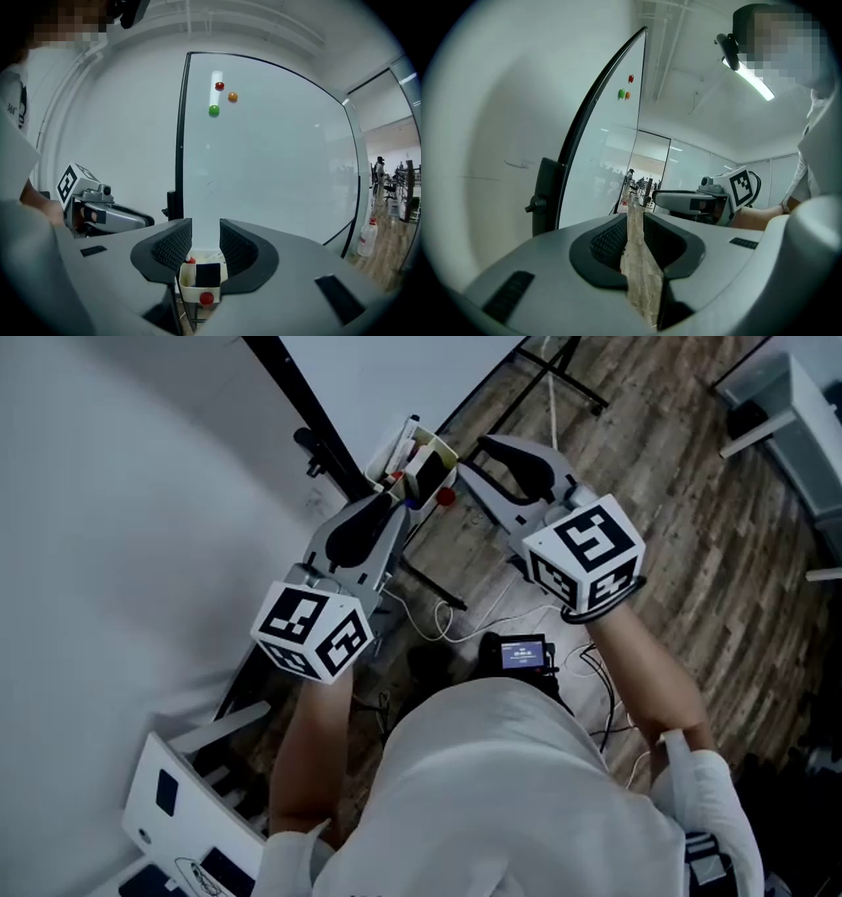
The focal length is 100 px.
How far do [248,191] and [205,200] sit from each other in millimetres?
116

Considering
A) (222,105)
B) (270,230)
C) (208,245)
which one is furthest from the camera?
(222,105)

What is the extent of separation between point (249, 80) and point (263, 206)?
425 millimetres

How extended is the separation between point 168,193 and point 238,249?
0.206 meters

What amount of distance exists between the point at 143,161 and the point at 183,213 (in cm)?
18.1

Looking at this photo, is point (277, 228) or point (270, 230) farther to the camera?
point (277, 228)

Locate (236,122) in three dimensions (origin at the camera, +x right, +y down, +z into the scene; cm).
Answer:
(7.2, -12.9, 26.6)

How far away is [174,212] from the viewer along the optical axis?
0.231 m

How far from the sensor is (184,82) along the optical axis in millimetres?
269

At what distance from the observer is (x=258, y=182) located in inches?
10.10

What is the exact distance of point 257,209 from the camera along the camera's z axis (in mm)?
250

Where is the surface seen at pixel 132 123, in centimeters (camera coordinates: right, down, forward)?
(-25.1, -14.5, 25.7)

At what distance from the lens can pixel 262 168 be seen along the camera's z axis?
260 mm

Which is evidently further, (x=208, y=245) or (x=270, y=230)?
(x=208, y=245)

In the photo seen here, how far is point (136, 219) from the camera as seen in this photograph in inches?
4.25

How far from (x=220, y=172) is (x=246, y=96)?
0.260 m

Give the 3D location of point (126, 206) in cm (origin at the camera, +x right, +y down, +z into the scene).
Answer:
(-24.9, 11.5, 23.9)

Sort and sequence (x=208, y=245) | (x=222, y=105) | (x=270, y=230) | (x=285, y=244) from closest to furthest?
1. (x=285, y=244)
2. (x=270, y=230)
3. (x=208, y=245)
4. (x=222, y=105)

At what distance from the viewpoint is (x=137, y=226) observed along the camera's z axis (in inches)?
4.26

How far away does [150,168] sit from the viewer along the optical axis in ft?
0.827

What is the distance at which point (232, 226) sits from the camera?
0.285ft

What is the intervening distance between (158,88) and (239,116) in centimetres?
29.3

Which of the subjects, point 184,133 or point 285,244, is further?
point 184,133
